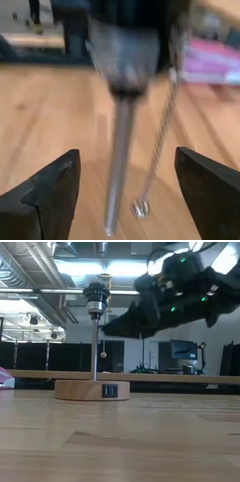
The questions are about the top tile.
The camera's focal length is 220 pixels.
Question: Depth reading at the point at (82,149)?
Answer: about 26.2 centimetres

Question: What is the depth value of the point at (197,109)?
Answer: about 35.8 centimetres

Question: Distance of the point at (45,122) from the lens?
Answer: about 29.5 centimetres

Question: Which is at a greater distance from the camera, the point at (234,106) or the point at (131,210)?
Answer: the point at (234,106)

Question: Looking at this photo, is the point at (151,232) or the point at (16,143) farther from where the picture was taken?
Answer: the point at (16,143)

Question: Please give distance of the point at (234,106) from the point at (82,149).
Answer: about 26.6 centimetres

